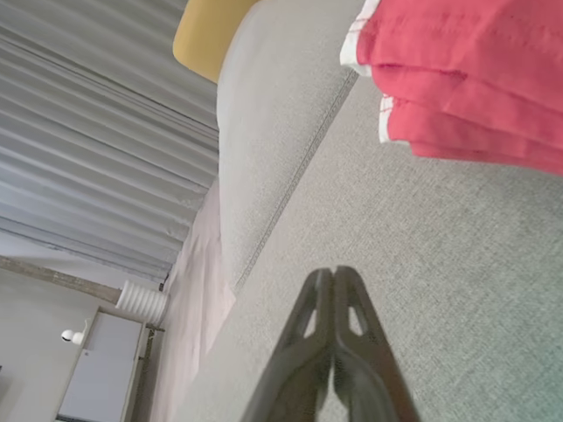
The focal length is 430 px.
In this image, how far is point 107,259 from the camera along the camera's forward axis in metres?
4.080

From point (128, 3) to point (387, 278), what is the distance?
369.9 centimetres

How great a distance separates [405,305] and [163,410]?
2440mm

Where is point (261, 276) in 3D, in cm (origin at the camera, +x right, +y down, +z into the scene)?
(-1.7, 5.8, 37.7)

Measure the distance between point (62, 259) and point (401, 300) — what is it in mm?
4108

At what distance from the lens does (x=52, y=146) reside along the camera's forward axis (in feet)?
12.186

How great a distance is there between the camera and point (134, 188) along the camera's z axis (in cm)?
387.8

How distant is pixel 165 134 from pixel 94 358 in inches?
72.99

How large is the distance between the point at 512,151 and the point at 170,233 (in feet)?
13.328

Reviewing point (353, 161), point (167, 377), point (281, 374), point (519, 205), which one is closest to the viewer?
point (281, 374)

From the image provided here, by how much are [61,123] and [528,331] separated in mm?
4023

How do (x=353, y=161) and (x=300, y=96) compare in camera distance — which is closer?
(x=353, y=161)

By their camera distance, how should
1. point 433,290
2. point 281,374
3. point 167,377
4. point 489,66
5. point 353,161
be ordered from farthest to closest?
point 167,377, point 353,161, point 433,290, point 489,66, point 281,374

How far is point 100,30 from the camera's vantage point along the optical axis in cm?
341.8

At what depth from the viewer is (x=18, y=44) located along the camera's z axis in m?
3.423

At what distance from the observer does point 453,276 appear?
0.534 ft

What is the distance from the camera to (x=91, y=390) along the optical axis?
2.483m

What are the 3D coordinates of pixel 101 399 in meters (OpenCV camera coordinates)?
(-1.013, 1.070, 2.463)

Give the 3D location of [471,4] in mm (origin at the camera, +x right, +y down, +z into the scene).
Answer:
(55, -60, 124)

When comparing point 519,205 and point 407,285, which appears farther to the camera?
point 407,285

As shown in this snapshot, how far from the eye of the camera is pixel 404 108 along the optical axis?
0.145 metres

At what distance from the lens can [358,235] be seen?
0.239 meters

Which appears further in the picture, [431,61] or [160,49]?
[160,49]
